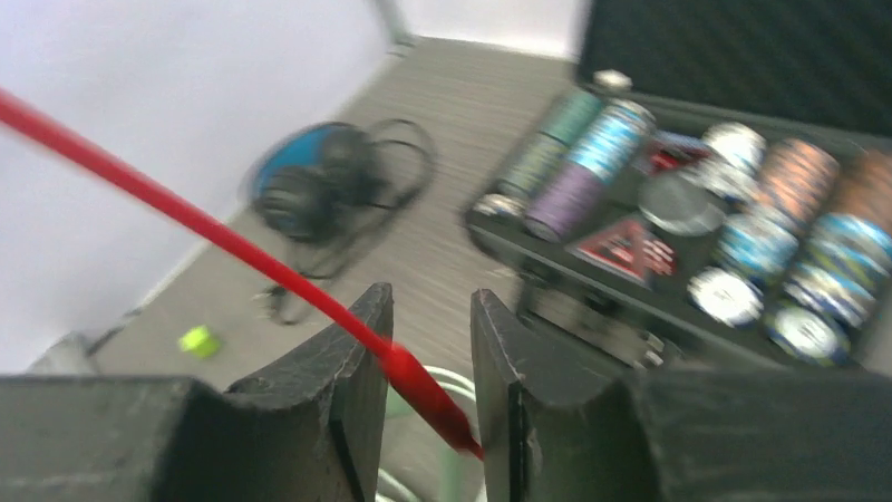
### how far do the fingers have to go forward to get to the case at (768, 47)
In cm, please.
32.1cm

### Tell me the sideways offset of the case relative to the end effector. In cm, please.
right 29.8cm

